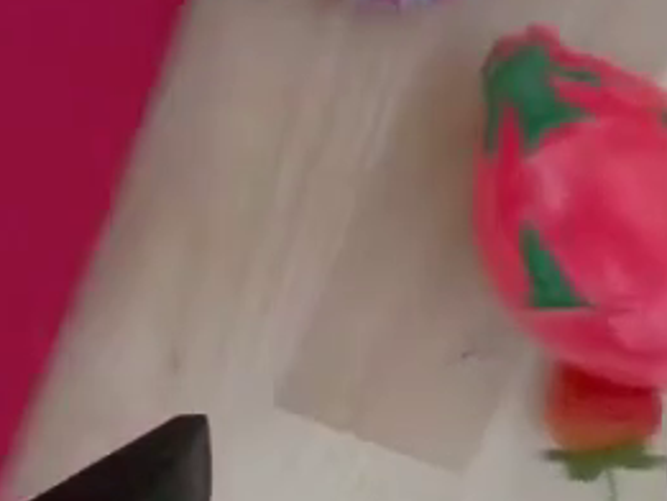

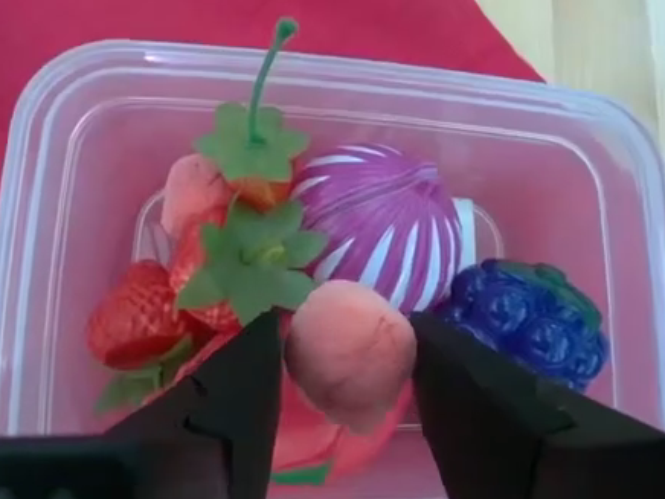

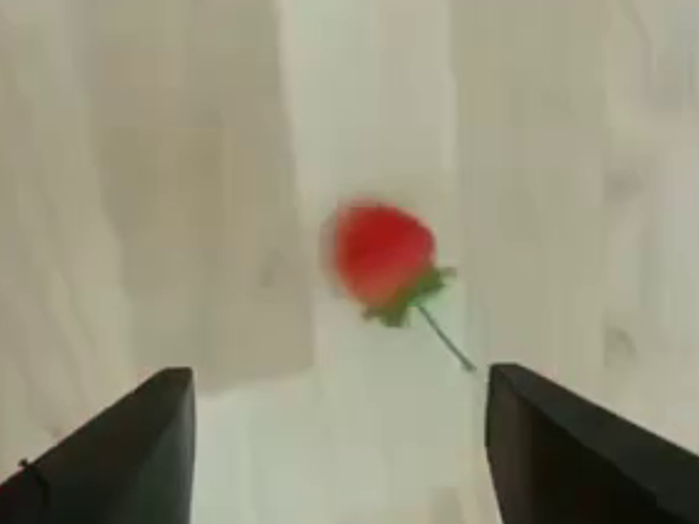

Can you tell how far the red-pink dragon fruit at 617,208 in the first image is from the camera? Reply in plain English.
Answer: Close to 135 millimetres.
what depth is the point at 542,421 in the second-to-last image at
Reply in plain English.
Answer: 62 millimetres from the camera.
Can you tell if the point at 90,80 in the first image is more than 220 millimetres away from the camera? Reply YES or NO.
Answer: NO
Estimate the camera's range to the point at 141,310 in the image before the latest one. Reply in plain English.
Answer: 128 millimetres.
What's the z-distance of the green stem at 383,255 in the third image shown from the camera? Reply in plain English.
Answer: Somewhere near 212 millimetres.
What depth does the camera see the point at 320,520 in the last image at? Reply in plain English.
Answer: The camera is 237 millimetres from the point at 320,520 in the last image.
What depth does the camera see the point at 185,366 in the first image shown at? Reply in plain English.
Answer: About 182 millimetres from the camera.
